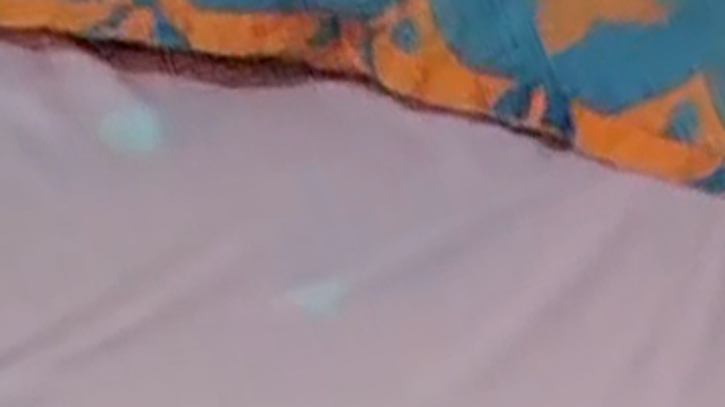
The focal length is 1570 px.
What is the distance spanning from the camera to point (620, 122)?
1.055 m

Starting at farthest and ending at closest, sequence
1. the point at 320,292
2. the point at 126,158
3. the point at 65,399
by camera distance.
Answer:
the point at 126,158 → the point at 320,292 → the point at 65,399

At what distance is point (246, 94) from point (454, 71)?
16.5 centimetres

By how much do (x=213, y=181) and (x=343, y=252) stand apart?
152 millimetres

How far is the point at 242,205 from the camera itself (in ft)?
3.409

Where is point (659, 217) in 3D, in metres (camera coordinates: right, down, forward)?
(0.191, 0.009, 1.002)

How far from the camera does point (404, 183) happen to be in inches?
39.16

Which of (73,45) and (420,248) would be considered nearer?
(420,248)

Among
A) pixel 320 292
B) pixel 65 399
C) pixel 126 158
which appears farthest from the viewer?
pixel 126 158

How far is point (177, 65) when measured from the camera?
1146 millimetres

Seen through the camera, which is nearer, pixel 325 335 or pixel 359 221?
pixel 325 335

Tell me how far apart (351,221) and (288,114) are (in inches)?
7.51

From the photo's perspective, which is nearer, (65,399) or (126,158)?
(65,399)

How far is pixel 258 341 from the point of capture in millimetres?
860

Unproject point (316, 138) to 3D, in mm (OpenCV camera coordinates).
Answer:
(-30, -44, 1070)

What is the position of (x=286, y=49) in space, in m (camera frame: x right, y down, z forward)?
(-0.054, -0.109, 1.130)

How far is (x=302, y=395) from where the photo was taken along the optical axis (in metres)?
0.829

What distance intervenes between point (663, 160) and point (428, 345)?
0.265 m

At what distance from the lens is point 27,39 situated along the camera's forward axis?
1.140m

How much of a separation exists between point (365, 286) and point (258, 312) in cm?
7.5

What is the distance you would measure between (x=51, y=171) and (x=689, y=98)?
426 millimetres

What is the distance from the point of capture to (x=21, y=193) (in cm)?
107.0

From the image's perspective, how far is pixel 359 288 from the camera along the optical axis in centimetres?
92.2
